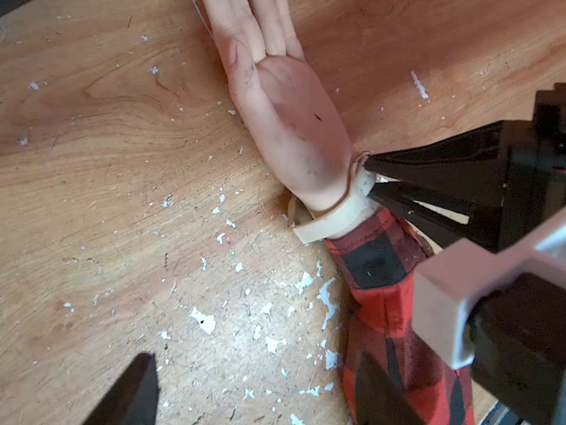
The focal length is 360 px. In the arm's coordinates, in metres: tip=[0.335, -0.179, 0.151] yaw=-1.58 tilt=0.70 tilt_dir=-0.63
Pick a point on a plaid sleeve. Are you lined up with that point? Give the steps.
Plaid sleeve: pixel (377, 255)
Going straight down, the gripper lands at: (156, 274)
Offset right in the picture ≈ 0.139 m
Offset up in the picture ≈ 0.005 m
Picture right, in the arm's axes = (cos(yaw), sin(yaw)) = (cos(-1.58), sin(-1.58)) = (-0.009, -1.000)
Picture up, in the arm's axes = (-sin(yaw), cos(yaw)) = (1.000, -0.009)
Move = offset right × picture right + offset up × picture up = 0.139 × (-0.009, -1.000) + 0.005 × (1.000, -0.009) = (0.004, -0.139) m
Target = tip + move = (0.335, -0.179) + (0.004, -0.139) = (0.339, -0.318) m
Length of the move = √(0.004² + (-0.139)²) = 0.139 m
Lined up (within 0.02 m)? 0.139 ≥ 0.02, so no
